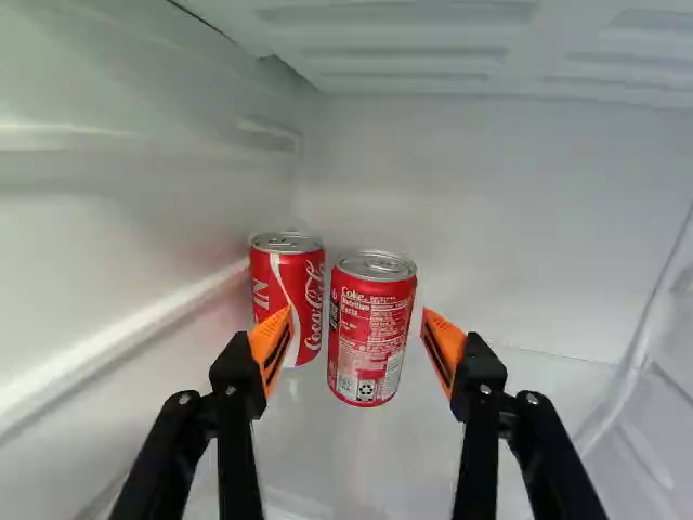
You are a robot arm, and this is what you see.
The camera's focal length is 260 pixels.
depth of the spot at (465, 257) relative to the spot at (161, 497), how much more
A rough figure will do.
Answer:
7 inches.
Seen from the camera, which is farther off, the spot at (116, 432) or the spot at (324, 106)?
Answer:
The spot at (324, 106).
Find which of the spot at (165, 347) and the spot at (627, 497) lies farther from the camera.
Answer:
The spot at (627, 497).
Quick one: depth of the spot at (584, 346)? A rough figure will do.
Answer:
10 inches.
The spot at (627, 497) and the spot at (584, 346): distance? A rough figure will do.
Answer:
6 inches.
